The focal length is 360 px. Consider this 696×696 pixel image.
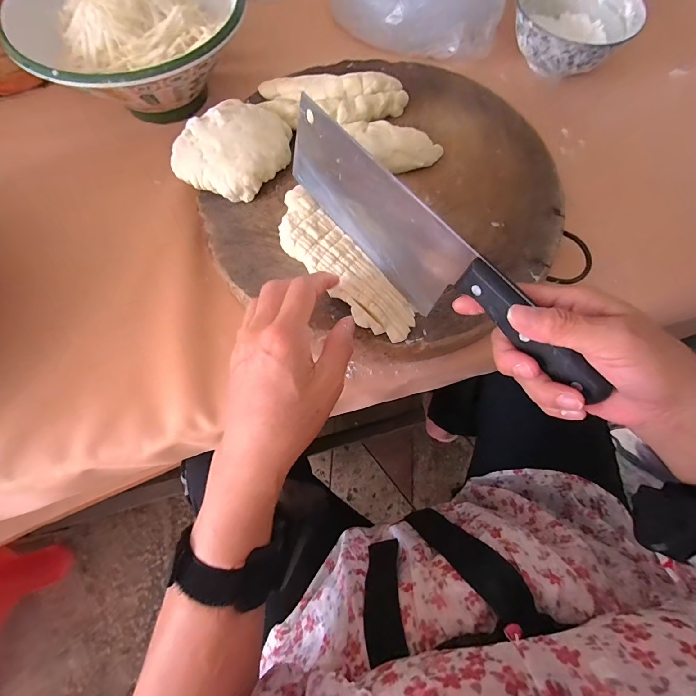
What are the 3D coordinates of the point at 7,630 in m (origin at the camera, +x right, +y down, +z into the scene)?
(-0.749, 0.621, 0.790)

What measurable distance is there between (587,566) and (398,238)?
0.287 m

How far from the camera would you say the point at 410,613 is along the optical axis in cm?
26.3

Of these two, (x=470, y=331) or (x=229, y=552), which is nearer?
(x=229, y=552)

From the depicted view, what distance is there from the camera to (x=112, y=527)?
3.115ft

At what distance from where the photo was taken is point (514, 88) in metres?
0.475

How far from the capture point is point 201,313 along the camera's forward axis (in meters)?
0.348

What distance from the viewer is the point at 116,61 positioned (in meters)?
0.358

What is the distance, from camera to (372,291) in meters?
0.303

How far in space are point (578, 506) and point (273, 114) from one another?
0.508 m

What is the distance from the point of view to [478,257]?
0.226m

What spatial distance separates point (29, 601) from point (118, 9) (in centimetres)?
114.1

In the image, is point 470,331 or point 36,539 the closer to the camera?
point 470,331

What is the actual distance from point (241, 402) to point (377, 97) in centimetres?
33.8

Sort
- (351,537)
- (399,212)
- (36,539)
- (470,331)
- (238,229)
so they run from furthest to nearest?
(36,539) → (351,537) → (238,229) → (470,331) → (399,212)

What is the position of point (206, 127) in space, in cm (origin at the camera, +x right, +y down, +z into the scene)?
(-13.2, -20.6, 33.5)

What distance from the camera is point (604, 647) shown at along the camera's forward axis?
0.190 m

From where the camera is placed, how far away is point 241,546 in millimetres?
203

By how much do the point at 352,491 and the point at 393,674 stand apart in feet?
2.521

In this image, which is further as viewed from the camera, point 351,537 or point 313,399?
point 351,537

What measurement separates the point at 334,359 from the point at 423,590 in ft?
0.613

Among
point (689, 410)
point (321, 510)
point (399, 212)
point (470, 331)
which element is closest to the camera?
point (689, 410)

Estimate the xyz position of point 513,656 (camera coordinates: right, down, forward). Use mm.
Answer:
(91, 169, 197)
